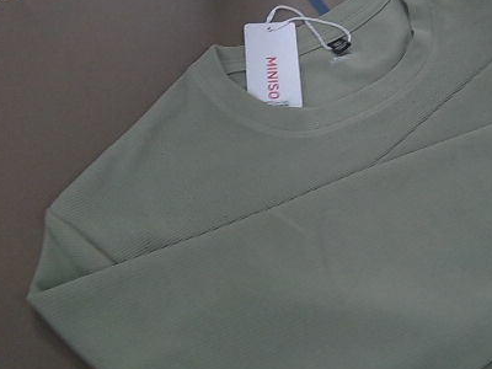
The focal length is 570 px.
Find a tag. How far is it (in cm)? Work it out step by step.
Location: (271, 42)
Edges: (246, 66), (298, 63)
Apparent size = √((298 − 246)² + (66 − 63)²) = 52 px
Physical size ≈ 4.0 cm
Depth = focal length × physical size ÷ apparent size = 570 × 4.0 ÷ 52 = 43.8 cm
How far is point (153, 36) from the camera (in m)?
0.45
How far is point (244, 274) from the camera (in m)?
0.38
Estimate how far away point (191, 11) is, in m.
0.46
